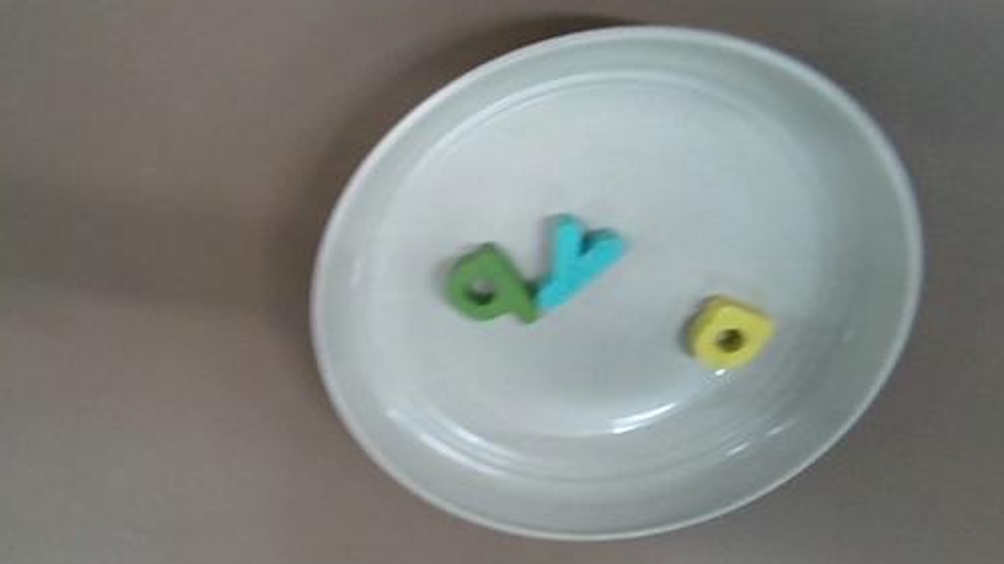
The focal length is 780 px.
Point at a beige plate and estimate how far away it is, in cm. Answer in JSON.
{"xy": [450, 458], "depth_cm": 31.0}
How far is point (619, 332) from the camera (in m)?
0.286
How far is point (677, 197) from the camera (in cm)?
25.6
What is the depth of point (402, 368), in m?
0.291
